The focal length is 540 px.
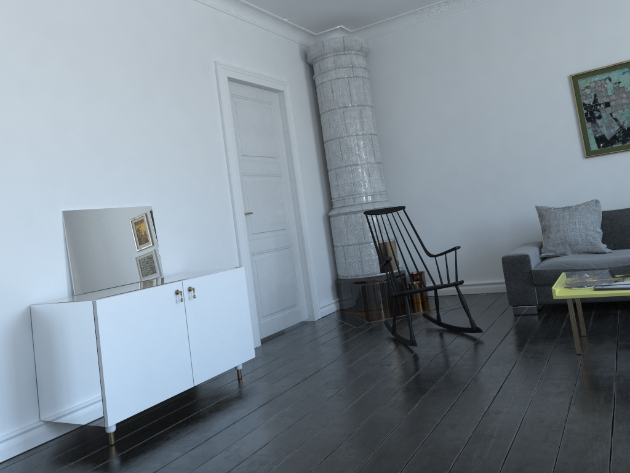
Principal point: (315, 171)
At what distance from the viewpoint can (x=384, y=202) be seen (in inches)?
226

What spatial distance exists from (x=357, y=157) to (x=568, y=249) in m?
2.21

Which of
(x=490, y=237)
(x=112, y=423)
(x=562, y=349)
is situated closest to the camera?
(x=112, y=423)

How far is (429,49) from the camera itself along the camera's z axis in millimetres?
5949

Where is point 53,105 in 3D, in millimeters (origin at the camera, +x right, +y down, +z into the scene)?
(-1595, -403, 3302)

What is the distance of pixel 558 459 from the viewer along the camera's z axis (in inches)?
77.1

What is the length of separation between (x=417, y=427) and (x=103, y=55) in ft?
9.85

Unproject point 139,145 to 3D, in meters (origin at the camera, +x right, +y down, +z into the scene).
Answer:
(-1.24, -0.19, 3.84)

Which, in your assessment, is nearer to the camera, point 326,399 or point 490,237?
point 326,399

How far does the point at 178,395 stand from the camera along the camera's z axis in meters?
3.44

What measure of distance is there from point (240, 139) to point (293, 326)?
188cm

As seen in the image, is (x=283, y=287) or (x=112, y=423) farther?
(x=283, y=287)

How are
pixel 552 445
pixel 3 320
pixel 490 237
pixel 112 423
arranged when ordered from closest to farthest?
pixel 552 445 → pixel 112 423 → pixel 3 320 → pixel 490 237

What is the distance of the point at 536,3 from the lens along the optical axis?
5.41 m

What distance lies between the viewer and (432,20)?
5.94 m

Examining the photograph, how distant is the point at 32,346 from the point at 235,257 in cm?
183

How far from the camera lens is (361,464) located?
7.01 feet

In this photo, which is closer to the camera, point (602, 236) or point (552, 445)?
point (552, 445)

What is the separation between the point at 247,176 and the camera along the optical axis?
4.96 metres

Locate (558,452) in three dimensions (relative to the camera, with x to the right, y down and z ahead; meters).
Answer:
(0.91, 1.05, 2.02)

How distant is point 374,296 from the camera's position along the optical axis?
5.52m

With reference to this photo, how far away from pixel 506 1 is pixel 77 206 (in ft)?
14.8

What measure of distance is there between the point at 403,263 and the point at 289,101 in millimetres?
2196
